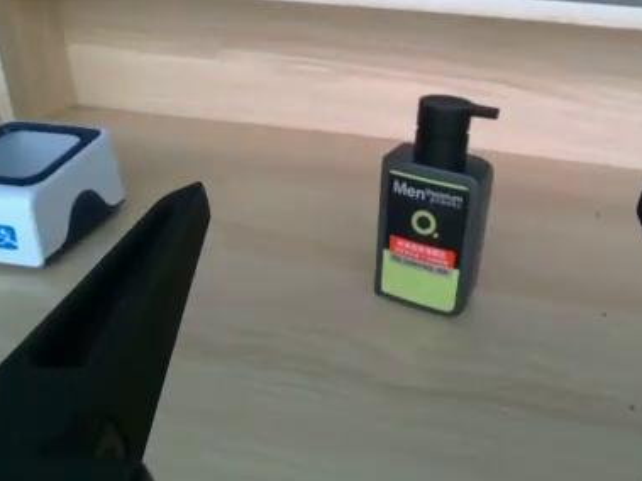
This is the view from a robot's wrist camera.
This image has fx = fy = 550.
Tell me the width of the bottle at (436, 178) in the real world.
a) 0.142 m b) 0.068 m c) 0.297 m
b)
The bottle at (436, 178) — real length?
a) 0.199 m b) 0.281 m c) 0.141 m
c)
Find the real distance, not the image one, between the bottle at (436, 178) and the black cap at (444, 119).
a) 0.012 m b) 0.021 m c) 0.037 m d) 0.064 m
c)
